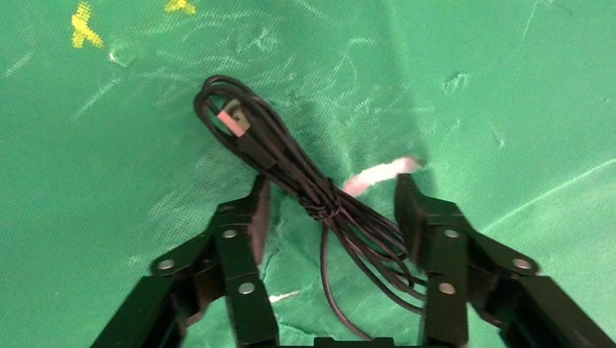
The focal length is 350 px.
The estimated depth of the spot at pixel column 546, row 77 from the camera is 18.8 cm.
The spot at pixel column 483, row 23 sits 17.9 cm from the camera.
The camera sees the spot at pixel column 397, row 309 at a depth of 18.5 cm.
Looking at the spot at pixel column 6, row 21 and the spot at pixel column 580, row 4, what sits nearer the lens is the spot at pixel column 6, row 21.
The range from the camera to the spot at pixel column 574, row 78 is 19.1 cm.
